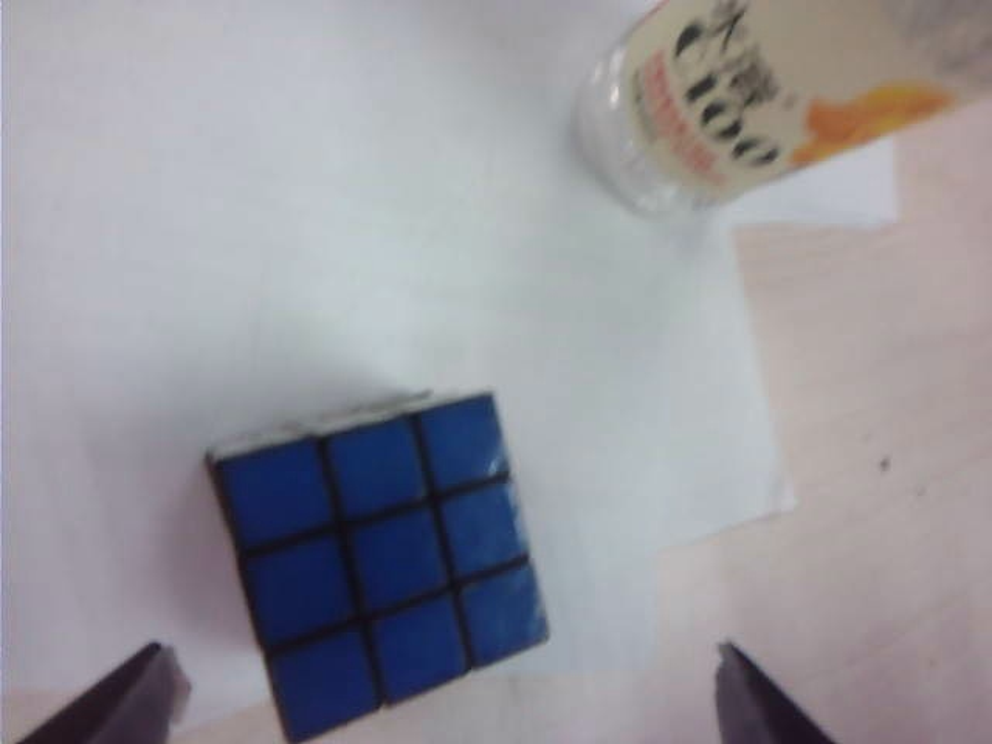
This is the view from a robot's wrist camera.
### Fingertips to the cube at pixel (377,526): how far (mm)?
48 mm.

